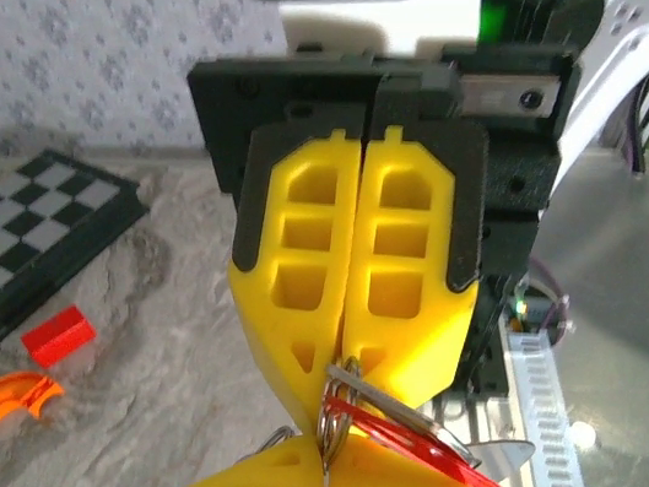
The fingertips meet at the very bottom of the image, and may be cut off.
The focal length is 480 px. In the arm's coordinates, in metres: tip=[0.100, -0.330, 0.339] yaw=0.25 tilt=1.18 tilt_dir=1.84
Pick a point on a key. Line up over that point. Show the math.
Key: at (410, 418)
Spot straight below the gripper: below the picture
Error right in the picture ~ 0.016 m
Error up in the picture ~ 0.002 m
Picture right, in the arm's axes = (cos(yaw), sin(yaw)) = (cos(0.25), sin(0.25)) = (0.969, 0.247)
Picture up, in the arm's axes = (-sin(yaw), cos(yaw)) = (-0.247, 0.969)
Move = error right * picture right + error up * picture up = 0.016 * (0.969, 0.247) + 0.002 * (-0.247, 0.969) = (0.015, 0.006) m
Target = tip + move = (0.100, -0.330) + (0.015, 0.006) = (0.115, -0.324) m
Distance to move = sqrt(0.015**2 + 0.006**2) = 0.016 m
Lined up before the move (within 0.02 m)? 0.016 < 0.02, so yes
